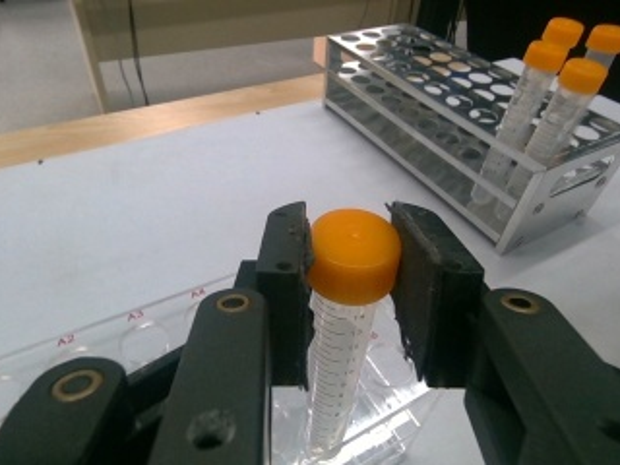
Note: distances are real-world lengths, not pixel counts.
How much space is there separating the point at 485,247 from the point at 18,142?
426 mm

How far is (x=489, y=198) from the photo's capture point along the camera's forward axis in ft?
0.96

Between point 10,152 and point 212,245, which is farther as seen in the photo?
point 10,152

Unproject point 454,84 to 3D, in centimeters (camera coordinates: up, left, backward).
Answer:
(11.5, -11.2, -32.7)

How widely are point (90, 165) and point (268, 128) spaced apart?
161mm

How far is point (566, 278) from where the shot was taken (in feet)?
0.93

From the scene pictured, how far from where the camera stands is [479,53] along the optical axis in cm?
140.0

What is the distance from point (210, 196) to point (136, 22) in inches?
51.03

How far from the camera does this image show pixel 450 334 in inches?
3.10

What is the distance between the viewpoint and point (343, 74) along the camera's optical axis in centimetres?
39.8

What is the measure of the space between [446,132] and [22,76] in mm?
2439

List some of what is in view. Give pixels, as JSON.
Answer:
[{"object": "tube", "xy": [336, 361]}]

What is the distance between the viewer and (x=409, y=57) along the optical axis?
0.36m

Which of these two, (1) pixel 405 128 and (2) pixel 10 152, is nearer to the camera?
(1) pixel 405 128

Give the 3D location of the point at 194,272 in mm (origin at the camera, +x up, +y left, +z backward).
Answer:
(-25, 73, -267)

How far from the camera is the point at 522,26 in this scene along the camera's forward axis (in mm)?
1217

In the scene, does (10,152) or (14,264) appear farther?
(10,152)

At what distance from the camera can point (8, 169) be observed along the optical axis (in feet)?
1.09
